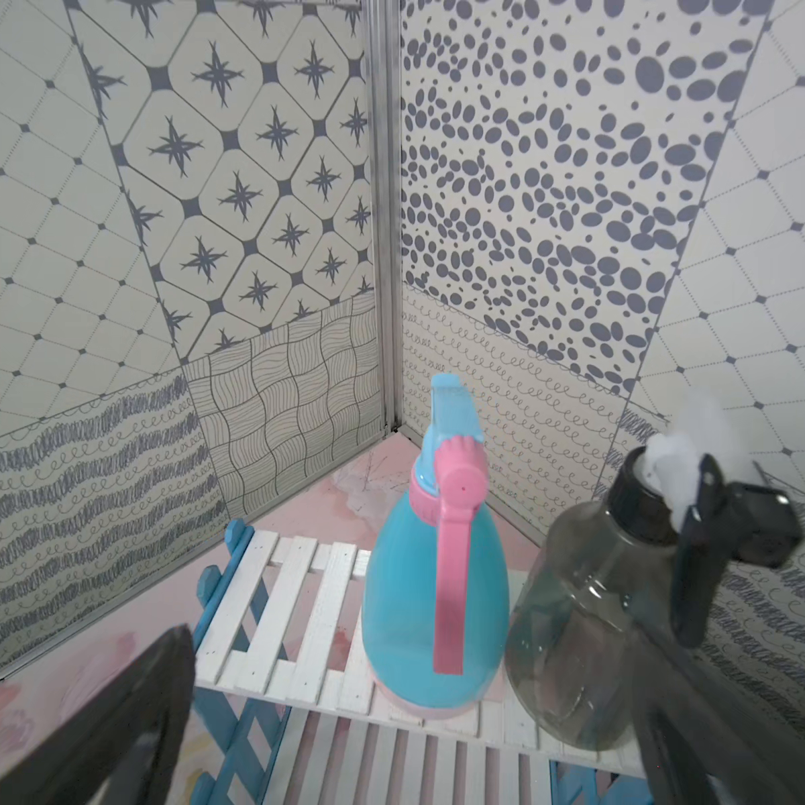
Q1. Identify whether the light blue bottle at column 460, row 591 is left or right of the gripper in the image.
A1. Right

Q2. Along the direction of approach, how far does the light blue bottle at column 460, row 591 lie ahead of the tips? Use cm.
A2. Roughly 4.0 cm

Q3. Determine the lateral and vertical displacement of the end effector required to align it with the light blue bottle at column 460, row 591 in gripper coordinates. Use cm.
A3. 1.7 cm to the right; 2.9 cm down

